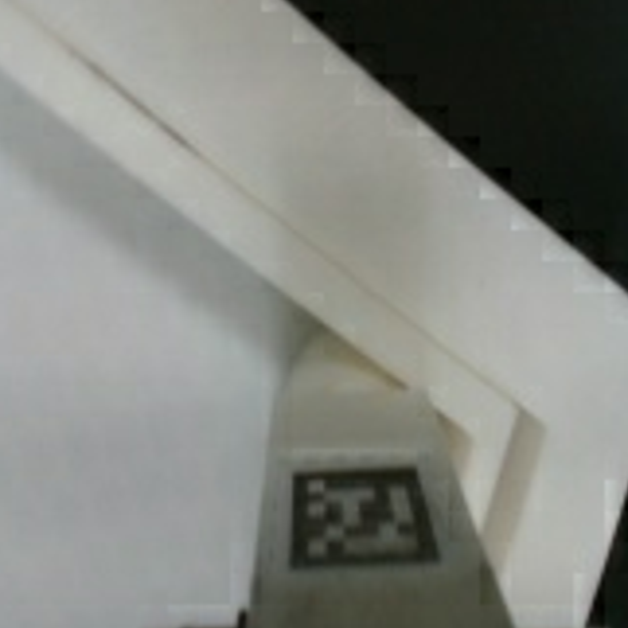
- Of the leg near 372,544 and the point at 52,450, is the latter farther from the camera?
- yes
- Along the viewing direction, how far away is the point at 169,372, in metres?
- I'd estimate 0.146 m.
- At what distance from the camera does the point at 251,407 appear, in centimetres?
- Somewhere near 14.8 cm.
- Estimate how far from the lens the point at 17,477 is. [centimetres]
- That's 14.8 cm.
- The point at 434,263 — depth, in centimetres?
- 11.8 cm, roughly.
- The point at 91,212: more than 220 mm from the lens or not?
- no
